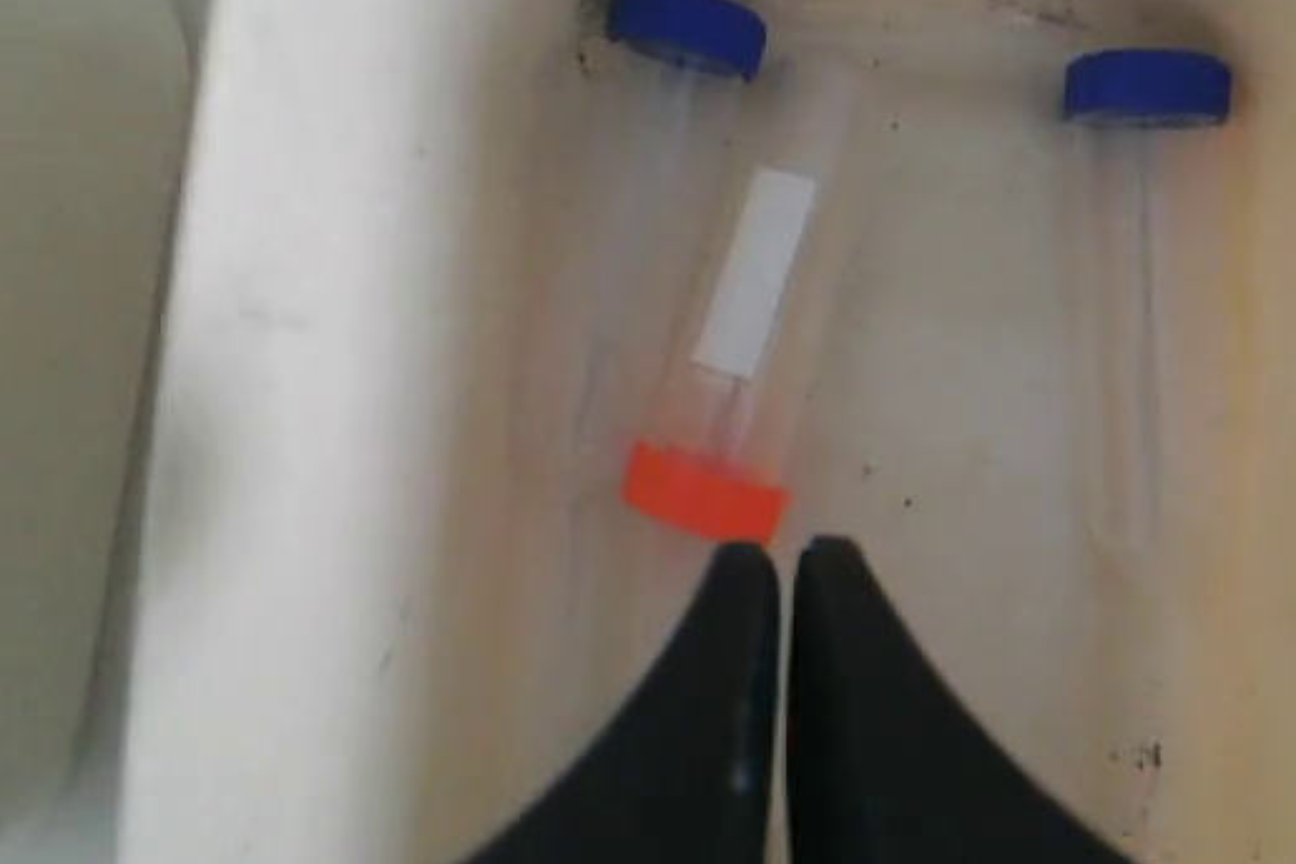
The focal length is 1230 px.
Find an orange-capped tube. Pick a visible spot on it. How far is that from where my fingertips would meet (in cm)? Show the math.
Where the fingertips would meet: at (791, 632), depth ≈ 12.0 cm
Orange-capped tube: at (702, 486), depth ≈ 26.0 cm
Ahead = object depth - fingertip depth = 26.0 - 12.0 = 14.0 cm
Right of the fingertips ≈ -2.0 cm
Down from the fingertips ≈ 0.7 cm
Distance = sqrt(ahead^2 + right^2 + down^2) = sqrt(14.0^2 + (-2.0)^2 + 0.7^2) = 14.2 cm
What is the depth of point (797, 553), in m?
0.281
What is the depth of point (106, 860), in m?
0.280
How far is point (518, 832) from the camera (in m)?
0.070
